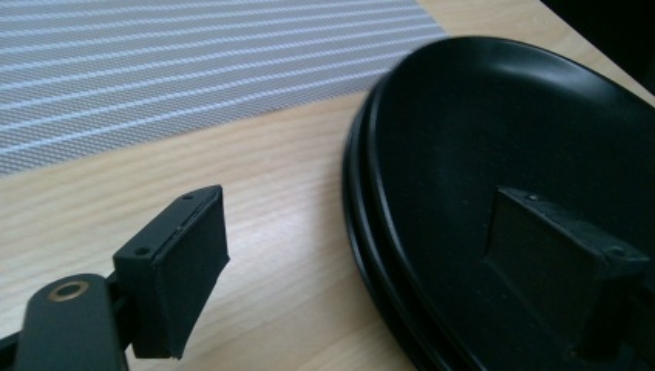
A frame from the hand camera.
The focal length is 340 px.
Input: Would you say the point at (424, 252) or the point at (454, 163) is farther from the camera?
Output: point at (454, 163)
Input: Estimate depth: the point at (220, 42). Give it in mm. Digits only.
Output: 210
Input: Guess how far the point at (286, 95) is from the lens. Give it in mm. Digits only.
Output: 202
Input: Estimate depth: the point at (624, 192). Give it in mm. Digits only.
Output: 203
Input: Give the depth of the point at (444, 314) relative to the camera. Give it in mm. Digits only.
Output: 103
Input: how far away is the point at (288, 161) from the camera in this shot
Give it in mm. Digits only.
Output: 178
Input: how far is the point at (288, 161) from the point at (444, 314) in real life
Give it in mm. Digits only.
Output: 108
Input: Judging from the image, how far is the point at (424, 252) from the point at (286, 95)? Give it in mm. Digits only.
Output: 120
